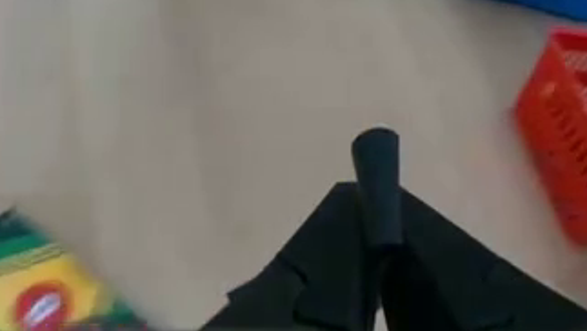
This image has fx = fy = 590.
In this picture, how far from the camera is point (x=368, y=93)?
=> Roughly 32.0 centimetres.
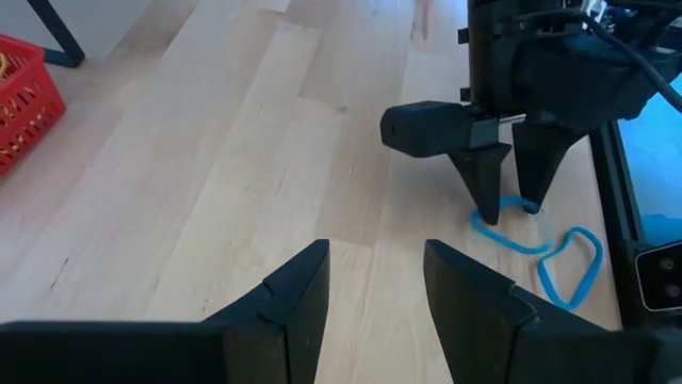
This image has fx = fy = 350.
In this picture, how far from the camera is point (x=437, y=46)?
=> Roughly 37.5 centimetres.
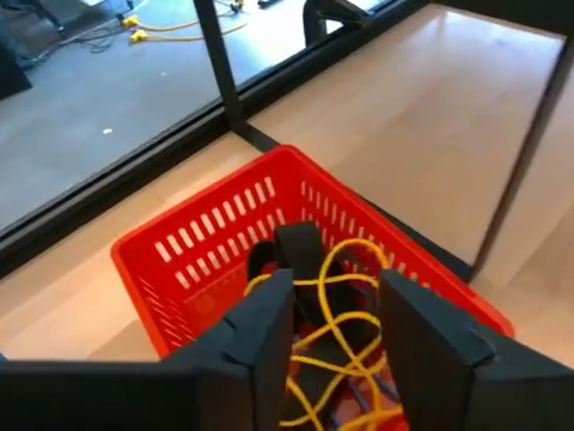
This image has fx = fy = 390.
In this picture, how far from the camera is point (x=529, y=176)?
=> Roughly 25.6 centimetres.
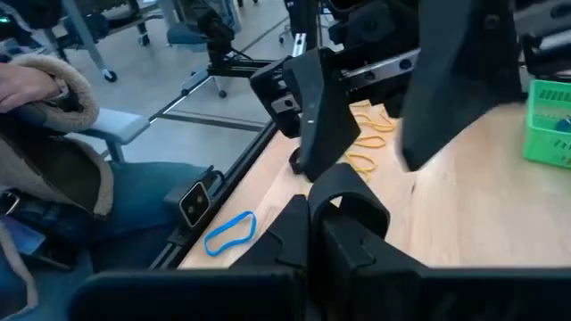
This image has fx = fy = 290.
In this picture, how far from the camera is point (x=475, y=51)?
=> Roughly 12.2 centimetres.
